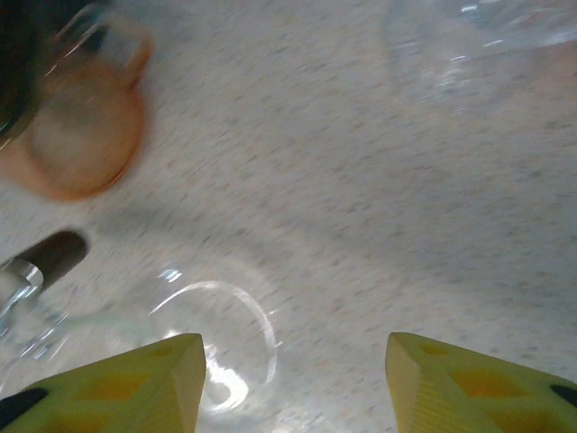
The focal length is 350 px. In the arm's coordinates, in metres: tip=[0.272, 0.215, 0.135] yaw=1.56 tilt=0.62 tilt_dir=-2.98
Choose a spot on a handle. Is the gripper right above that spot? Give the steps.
Handle: pixel (96, 17)
Going straight down, the gripper lands at: (319, 307)
Error right in the image ≈ -0.158 m
Error up in the image ≈ 0.209 m
Image right, in the arm's axes = (cos(yaw), sin(yaw)) = (cos(1.56), sin(1.56)) = (0.011, 1.000)
Image up, in the arm's axes = (-sin(yaw), cos(yaw)) = (-1.000, 0.011)
Move = error right × image right + error up × image up = -0.158 × (0.011, 1.000) + 0.209 × (-1.000, 0.011) = (-0.211, -0.156) m
Target = tip + move = (0.272, 0.215) + (-0.211, -0.156) = (0.061, 0.059) m
Length of the move = √((-0.211)² + (-0.156)²) = 0.262 m
Lined up (within 0.02 m)? 0.262 ≥ 0.02, so no
